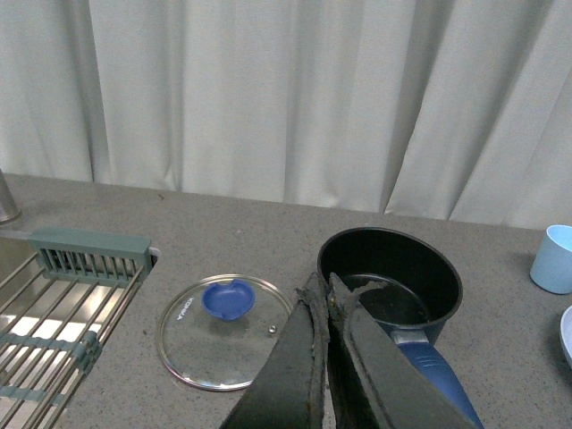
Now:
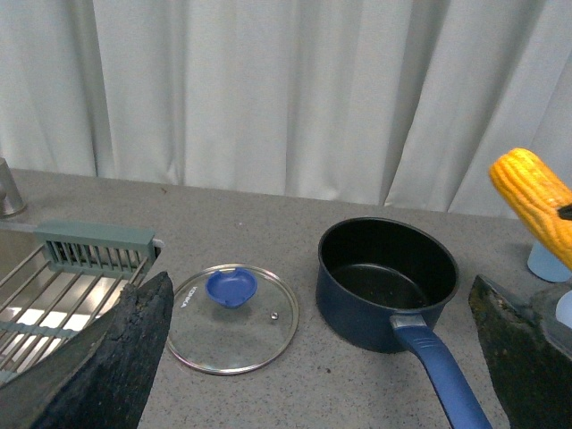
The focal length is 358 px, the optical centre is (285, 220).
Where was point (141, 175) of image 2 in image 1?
[138, 181]
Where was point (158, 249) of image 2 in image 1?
[155, 258]
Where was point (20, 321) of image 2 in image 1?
[13, 330]
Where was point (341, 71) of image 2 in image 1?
[342, 77]
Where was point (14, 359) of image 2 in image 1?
[7, 370]
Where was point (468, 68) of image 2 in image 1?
[471, 75]
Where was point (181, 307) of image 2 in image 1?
[177, 319]
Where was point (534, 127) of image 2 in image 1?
[537, 135]
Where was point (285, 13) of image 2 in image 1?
[285, 19]
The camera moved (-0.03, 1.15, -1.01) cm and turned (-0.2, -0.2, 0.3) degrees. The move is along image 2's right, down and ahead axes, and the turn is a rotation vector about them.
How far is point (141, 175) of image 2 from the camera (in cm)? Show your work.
Same point in image 1: (138, 181)
Lens distortion: small
Without the rotation = (138, 181) rotated by (0.2, 0.2, -0.3) degrees = (139, 181)
Shift in y = 181 - 175 = 6 px, too small to triangulate
Depth: about 72.6 cm
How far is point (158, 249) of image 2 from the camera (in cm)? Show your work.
Same point in image 1: (155, 258)
Lens distortion: small
Without the rotation = (155, 258) rotated by (0.2, 0.2, -0.3) degrees = (157, 257)
Shift in y = 257 - 249 = 8 px, too small to triangulate
Depth: about 60.0 cm
